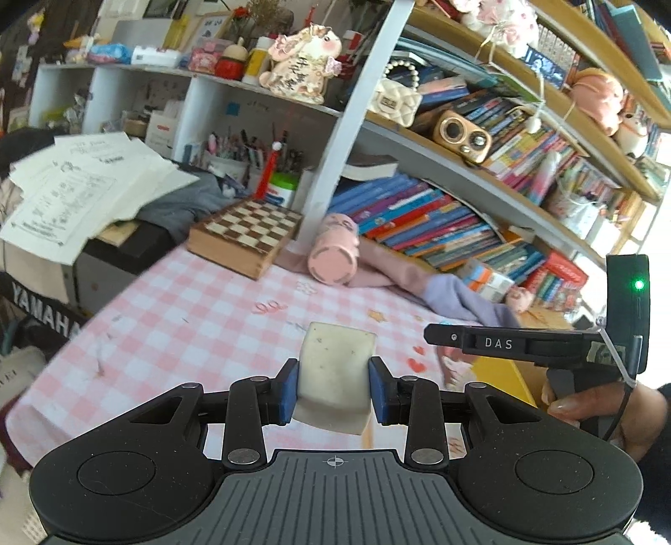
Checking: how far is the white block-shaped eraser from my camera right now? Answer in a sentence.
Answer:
In this image, the depth of the white block-shaped eraser is roughly 13.1cm.
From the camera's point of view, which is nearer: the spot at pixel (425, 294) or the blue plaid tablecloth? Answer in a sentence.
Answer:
There isn't a blue plaid tablecloth in this view.
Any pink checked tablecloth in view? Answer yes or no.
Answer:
yes
